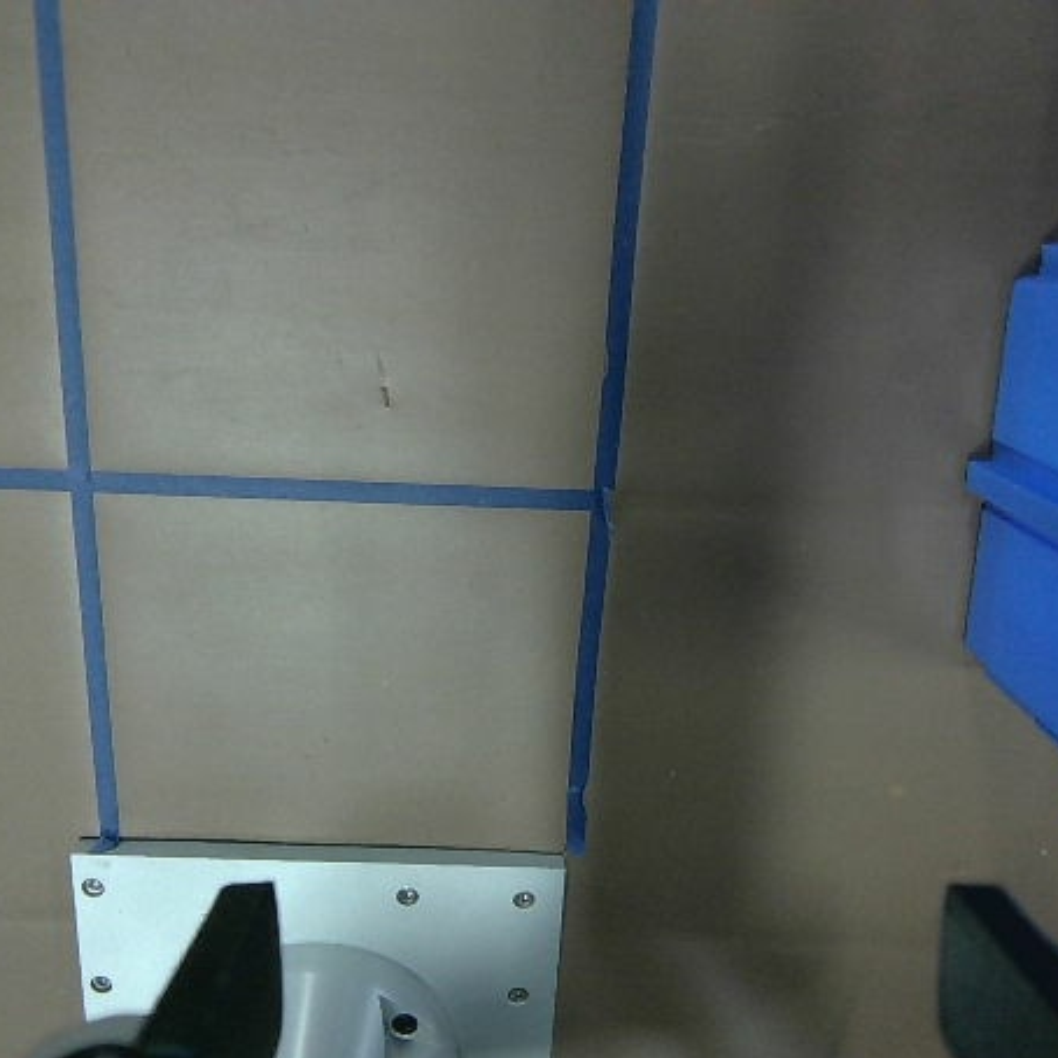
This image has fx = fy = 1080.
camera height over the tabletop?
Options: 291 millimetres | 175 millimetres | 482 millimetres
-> 482 millimetres
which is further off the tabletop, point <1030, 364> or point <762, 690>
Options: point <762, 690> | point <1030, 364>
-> point <1030, 364>
